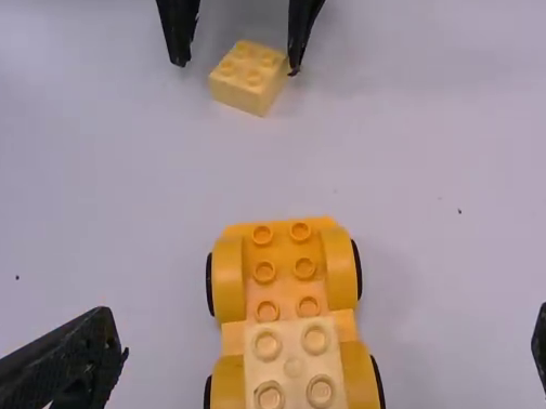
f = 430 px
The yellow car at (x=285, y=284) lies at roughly 0.168 metres from the camera.
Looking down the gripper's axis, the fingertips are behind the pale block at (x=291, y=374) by 0.022 metres.
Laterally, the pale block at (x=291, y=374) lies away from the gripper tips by 0.011 metres left.
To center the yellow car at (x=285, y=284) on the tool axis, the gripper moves 0.016 metres left and 0.040 metres down.
